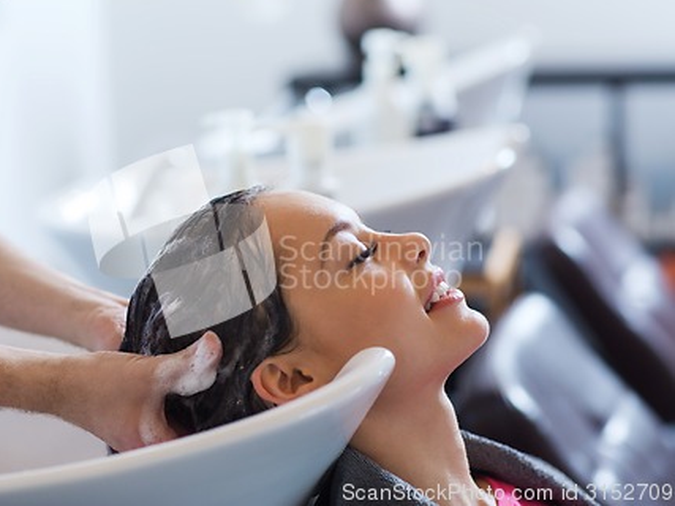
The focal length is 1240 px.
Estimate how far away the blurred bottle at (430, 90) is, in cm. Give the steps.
Opposite edges: (419, 35), (439, 132)
Physical size ~ 18.4 cm
Size in pixels = sqrt((439 - 419)**2 + (132 - 35)**2) = 99 px
Distance = focal length * physical size / size in pixels = 1240 * 18.4 / 99 = 230.5 cm
